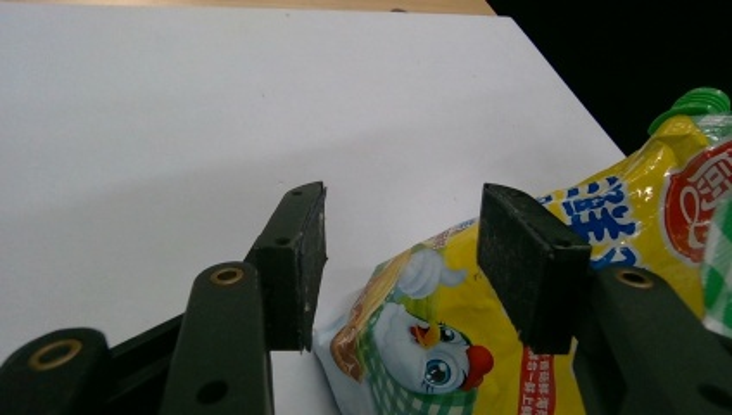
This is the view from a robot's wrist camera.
Q1. does the camera sit more than 200 mm from pixel (283, 312)
A1. No

Q2. Work out how far pixel (544, 289) is from the camera's viewpoint.
A2. 75 mm

Q3. Compare the depth of pixel (230, 142) and pixel (687, 253). Which is farther?
A3. Pixel (230, 142)

